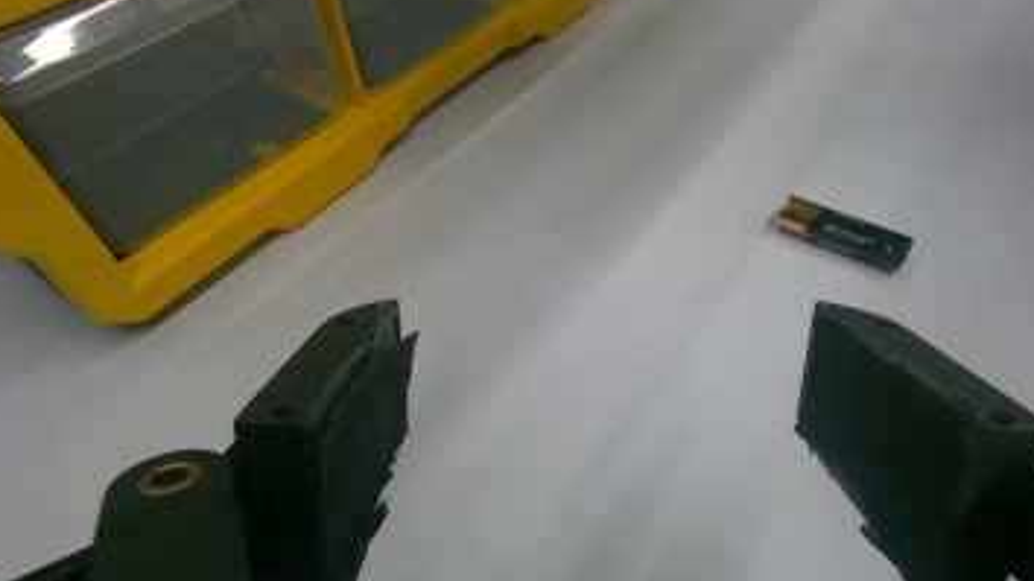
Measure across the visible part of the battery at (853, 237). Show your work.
Physical size ≈ 4.9 cm
Endpoints: (779, 210), (903, 256)
Apparent size = √((903 − 779)² + (256 − 210)²) = 132 px
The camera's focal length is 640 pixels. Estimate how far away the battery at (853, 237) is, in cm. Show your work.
Distance = focal length × physical size ÷ apparent size = 640 × 4.9 ÷ 132 = 23.8 cm
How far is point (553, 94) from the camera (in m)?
0.34
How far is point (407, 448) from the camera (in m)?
0.21
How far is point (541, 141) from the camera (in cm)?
31.0
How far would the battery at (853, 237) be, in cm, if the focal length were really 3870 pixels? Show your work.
Distance = focal length × physical size ÷ apparent size = 3870 × 4.9 ÷ 132 = 143.7 cm
